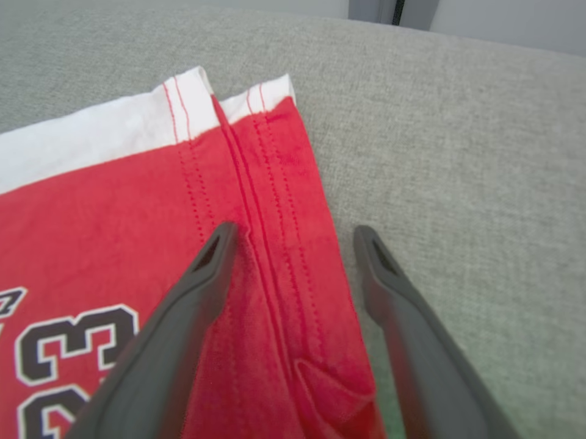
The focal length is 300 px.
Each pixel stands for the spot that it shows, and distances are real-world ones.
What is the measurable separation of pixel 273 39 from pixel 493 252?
0.135m

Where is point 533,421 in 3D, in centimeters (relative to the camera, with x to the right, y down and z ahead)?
(6.5, 5.5, 7.7)

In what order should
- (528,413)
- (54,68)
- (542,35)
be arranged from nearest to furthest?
(528,413)
(54,68)
(542,35)

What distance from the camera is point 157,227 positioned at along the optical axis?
101 millimetres

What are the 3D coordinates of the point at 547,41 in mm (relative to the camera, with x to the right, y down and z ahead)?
(315, -221, 349)

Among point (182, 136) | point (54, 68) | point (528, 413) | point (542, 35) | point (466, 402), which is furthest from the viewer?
point (542, 35)

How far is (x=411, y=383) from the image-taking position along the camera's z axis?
0.203 feet

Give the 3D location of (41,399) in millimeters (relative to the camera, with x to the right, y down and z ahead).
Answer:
(-67, 48, 78)

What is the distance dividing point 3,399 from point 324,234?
97mm

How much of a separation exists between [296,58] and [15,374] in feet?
0.501

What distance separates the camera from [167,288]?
0.301 ft

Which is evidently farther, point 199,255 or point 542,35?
point 542,35

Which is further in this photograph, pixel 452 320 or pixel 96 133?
pixel 96 133

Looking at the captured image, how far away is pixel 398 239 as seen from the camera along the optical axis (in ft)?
0.320

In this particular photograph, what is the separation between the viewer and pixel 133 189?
4.25 inches

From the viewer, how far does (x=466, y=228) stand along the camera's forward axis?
0.319 feet

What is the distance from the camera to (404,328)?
0.226 ft

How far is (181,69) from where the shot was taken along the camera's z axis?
13.9 centimetres

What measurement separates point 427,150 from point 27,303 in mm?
142

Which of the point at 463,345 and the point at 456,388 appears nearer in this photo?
the point at 456,388

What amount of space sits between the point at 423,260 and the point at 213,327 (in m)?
0.067

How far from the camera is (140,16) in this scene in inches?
6.51

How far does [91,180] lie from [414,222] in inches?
4.60
